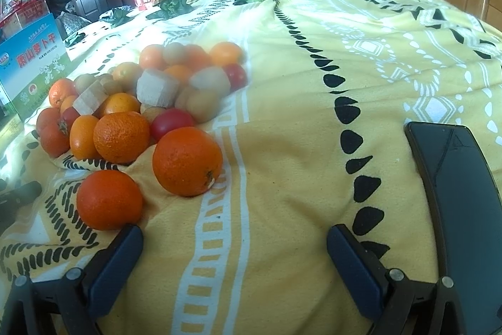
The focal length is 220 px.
loose orange pixel	[110, 200]
breadth of the larger orange @ [187, 161] (cm)	3.7
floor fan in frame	No
